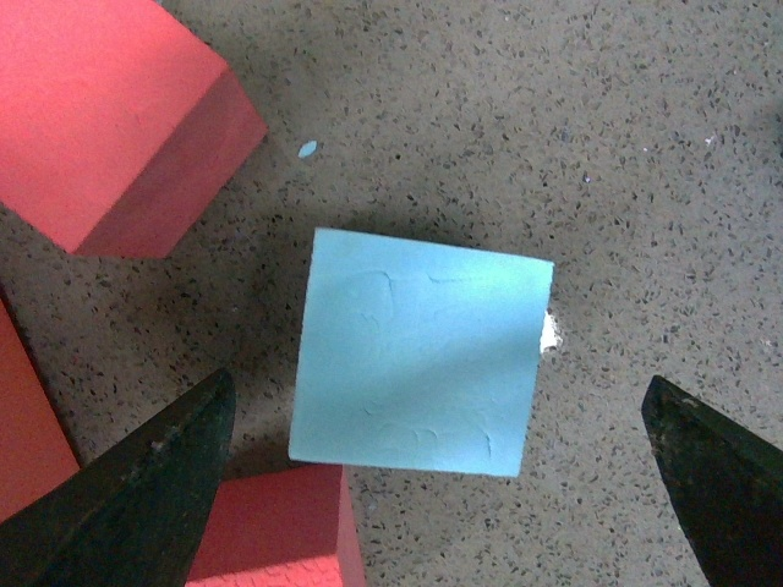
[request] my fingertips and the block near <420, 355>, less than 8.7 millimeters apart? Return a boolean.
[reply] False
